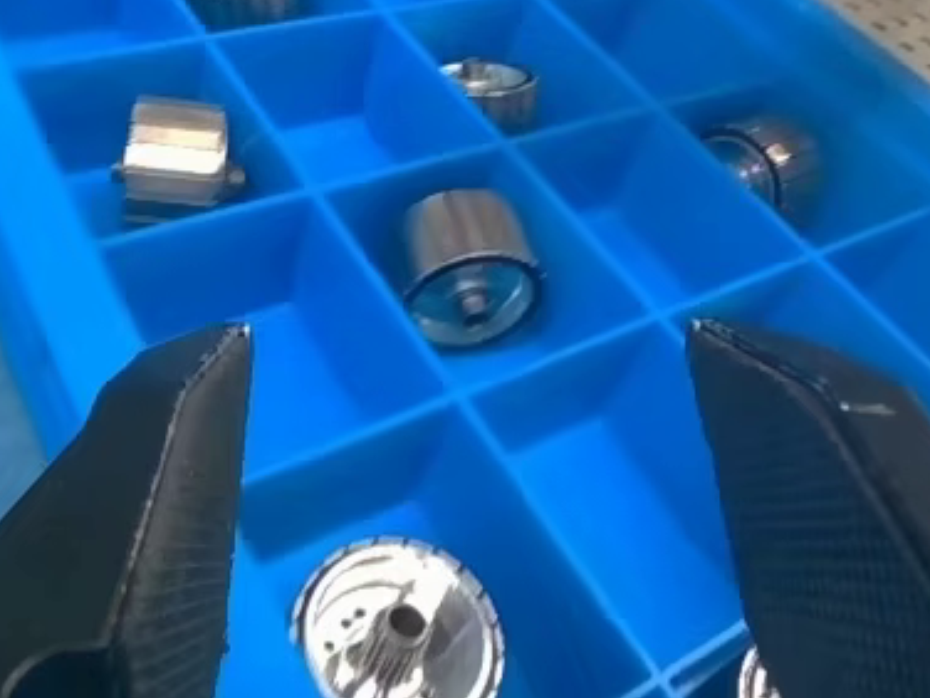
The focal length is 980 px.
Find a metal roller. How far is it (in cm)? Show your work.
Location: (471, 261)
Opposite edges: (472, 189), (472, 345)
Apparent size = 345 - 189 = 156 px
Physical size: about 3.6 cm
Depth = focal length * physical size / apparent size = 980 * 3.6 / 156 = 22.6 cm
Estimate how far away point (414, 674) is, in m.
0.155
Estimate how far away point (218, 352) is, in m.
0.094
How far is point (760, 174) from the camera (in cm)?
26.0
